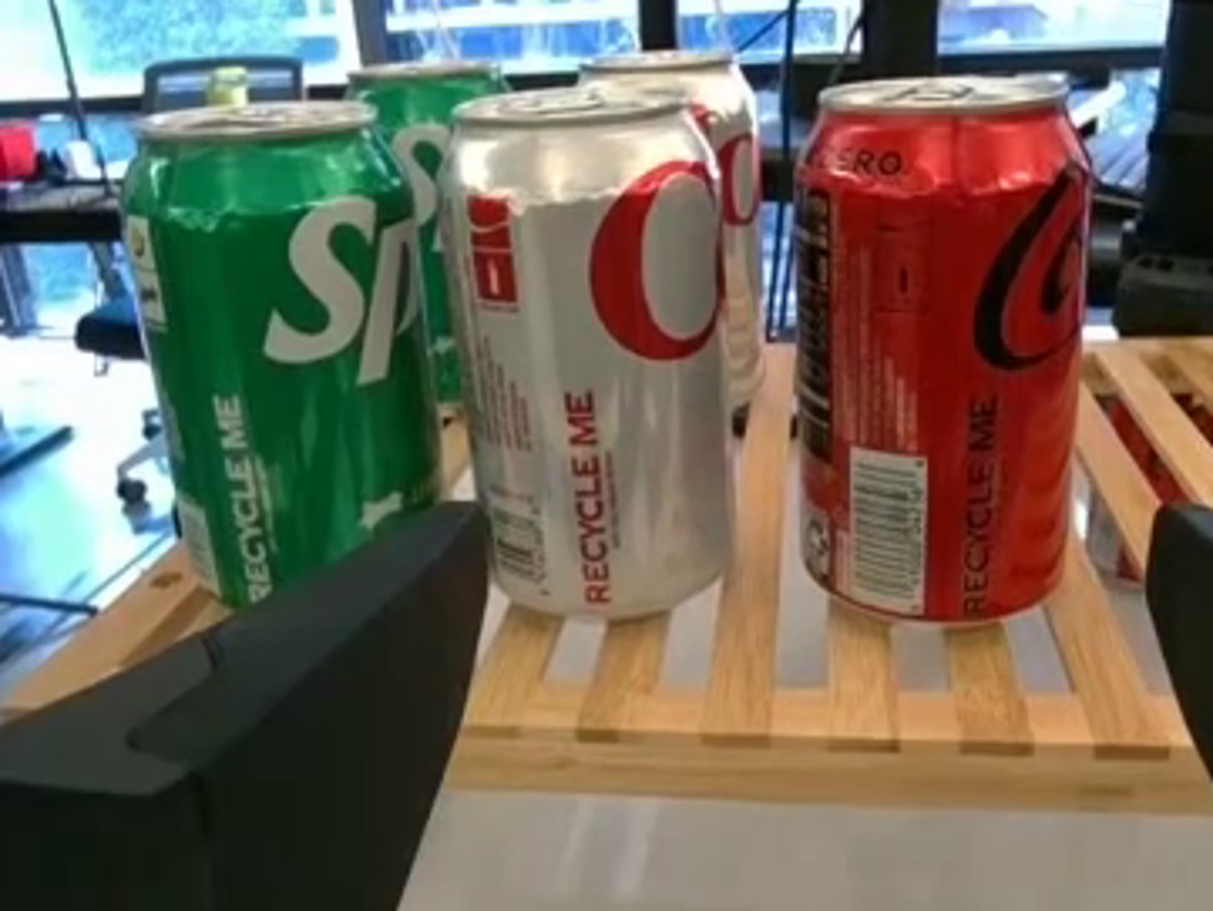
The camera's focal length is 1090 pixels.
(1) Roughly how long would you say the silver-and-red can at (576, 179) is (centimeters)? Digits only.
Solution: 12.2
(2) The silver-and-red can at (576, 179) and the red can at (942, 176): distance (centimeters)? Digits only.
Solution: 7.5
(3) need width of the silver-and-red can at (576, 179)
Report lengths in centimeters. Digits only.
Solution: 5.7
(4) Tell me the distance from the camera to the green can at (270, 206). Report lengths in centimeters. Digits only.
Solution: 23.3
